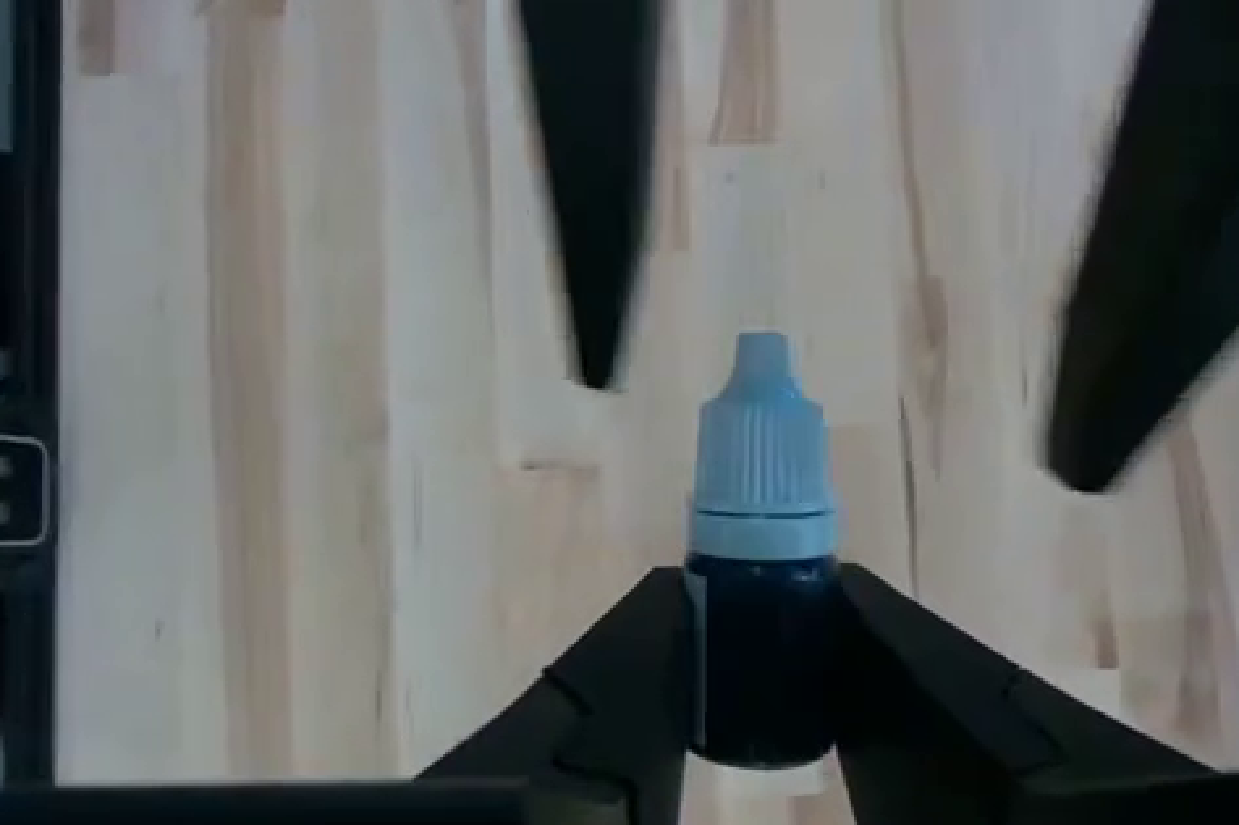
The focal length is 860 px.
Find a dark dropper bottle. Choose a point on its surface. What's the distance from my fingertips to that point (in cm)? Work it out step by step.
Where the fingertips would meet: pixel (774, 612), depth: about 10.9 cm
Dark dropper bottle: pixel (763, 498), depth: about 9.3 cm
Forward = object depth - fingertip depth = 9.3 - 10.9 = -1.6 cm
Right of the fingertips: about -0.3 cm
Down from the fingertips: about -1.5 cm
Straight-line distance = sqrt(forward^2 + right^2 + down^2) = sqrt((-1.6)^2 + (-0.3)^2 + (-1.5)^2) = 2.2 cm
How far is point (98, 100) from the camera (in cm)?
37.1
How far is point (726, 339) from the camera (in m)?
0.372
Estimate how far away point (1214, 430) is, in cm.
37.6
